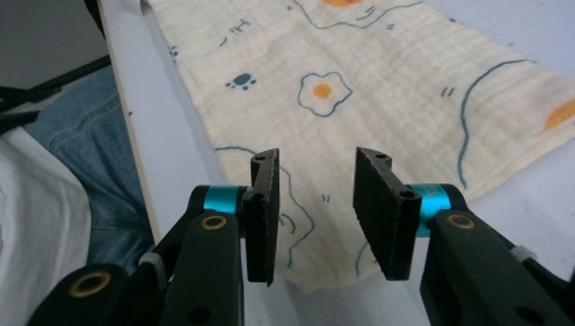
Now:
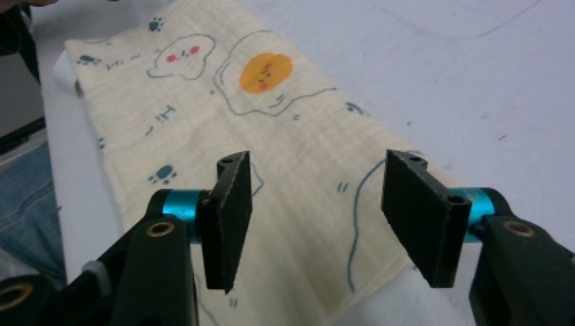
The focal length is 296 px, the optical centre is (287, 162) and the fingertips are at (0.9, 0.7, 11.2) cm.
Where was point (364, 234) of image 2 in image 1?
[476, 134]
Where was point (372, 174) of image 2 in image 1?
[483, 79]
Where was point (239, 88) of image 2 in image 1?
[321, 3]
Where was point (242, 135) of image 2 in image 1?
[325, 47]
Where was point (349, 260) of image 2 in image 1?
[459, 159]
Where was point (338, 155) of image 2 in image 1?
[441, 62]
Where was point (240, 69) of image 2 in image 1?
out of view
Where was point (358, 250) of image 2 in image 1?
[470, 149]
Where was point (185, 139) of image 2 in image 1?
[262, 50]
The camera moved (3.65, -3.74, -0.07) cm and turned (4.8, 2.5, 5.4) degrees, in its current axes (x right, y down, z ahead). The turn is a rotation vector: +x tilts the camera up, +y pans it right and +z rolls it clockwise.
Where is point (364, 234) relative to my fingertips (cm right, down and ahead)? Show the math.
Same point in image 1: (476, 134)
Lens distortion: small
Corrected for the turn = (476, 134) rotated by (-4.8, -2.5, -5.4) degrees = (455, 143)
Parallax in x = 455 − 364 = 91 px
Pixels from centre = 455 − 287 = 168 px
Depth = (focal length × move right − pixels from centre × move ahead) / parallax = (296 × 3.65 − 168 × (-0.07)) / 91 = (1080.4 − (-11.76)) / 91 = 1092.16 / 91 = 12.0 cm
Right of the camera = (x − centre x) × depth / focal length = (364 − 287) × 12.0 / 296 = 3.1 cm
Down from the camera = (y − centre y) × depth / focal length = (234 − 162) × 12.0 / 296 = 2.9 cm
Offset = (right, down, depth) − fingertips = (3.1, 2.9, 12.0) − (0.9, 0.7, 11.2) = (2.2, 2.2, 0.8) cm
Between the fingers? no
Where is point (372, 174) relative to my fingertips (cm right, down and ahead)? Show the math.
Same point in image 1: (483, 79)
Lens distortion: small
Corrected for the turn = (483, 79) rotated by (-4.8, -2.5, -5.4) degrees = (454, 90)
Parallax in y = 90 − 174 = -84 px
Pixels from centre = 90 − 162 = -72 px
Depth = (focal length × move down − pixels from centre × move ahead) / parallax = (296 × (-3.74) − (-72) × (-0.07)) / (-84) = (-1107.04 − 5.04) / (-84) = -1112.08 / (-84) = 13.2 cm
Right of the camera = (x − centre x) × depth / focal length = (372 − 287) × 13.2 / 296 = 3.8 cm
Down from the camera = (y − centre y) × depth / focal length = (174 − 162) × 13.2 / 296 = 0.5 cm
Offset = (right, down, depth) − fingertips = (3.8, 0.5, 13.2) − (0.9, 0.7, 11.2) = (2.9, -0.2, 2.0) cm
Between the fingers? no
